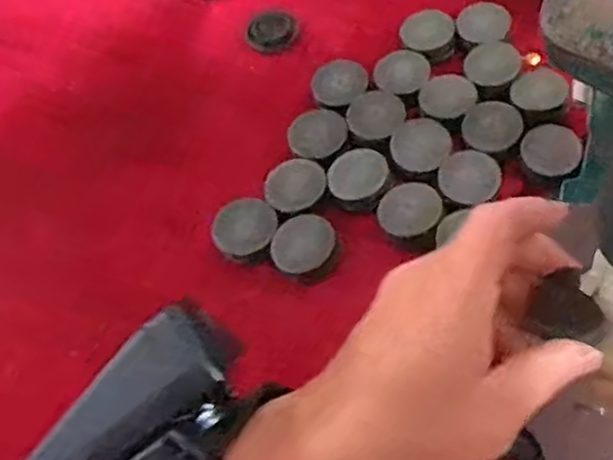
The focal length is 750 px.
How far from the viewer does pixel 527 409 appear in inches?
10.31

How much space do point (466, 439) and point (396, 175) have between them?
0.176 meters

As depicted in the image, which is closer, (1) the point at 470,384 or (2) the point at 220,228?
(1) the point at 470,384

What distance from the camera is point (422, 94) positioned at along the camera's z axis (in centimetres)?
42.4

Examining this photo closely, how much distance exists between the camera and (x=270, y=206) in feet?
1.342

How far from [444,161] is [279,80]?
0.138m

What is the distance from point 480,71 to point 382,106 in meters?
0.060

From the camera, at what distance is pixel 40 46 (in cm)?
64.4

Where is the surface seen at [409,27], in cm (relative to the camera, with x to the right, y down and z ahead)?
(6.2, -12.1, 44.5)

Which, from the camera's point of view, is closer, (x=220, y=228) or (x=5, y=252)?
(x=220, y=228)

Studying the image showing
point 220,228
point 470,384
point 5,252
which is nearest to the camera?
point 470,384

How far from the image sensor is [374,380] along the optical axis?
255 millimetres

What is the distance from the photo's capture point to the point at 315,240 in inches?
15.53

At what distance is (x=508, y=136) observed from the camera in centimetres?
39.1

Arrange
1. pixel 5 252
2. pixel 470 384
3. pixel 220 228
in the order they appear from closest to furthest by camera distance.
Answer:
pixel 470 384, pixel 220 228, pixel 5 252

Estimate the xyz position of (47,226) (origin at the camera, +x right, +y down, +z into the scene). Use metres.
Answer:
(-0.276, -0.006, 0.932)

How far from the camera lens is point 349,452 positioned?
0.835 ft

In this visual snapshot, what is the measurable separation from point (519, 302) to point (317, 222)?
13.1 centimetres

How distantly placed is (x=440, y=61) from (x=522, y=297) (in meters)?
0.182

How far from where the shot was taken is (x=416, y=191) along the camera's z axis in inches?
15.43

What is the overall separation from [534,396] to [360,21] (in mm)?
291

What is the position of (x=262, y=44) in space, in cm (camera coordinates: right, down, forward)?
(-2.5, -11.7, 48.9)
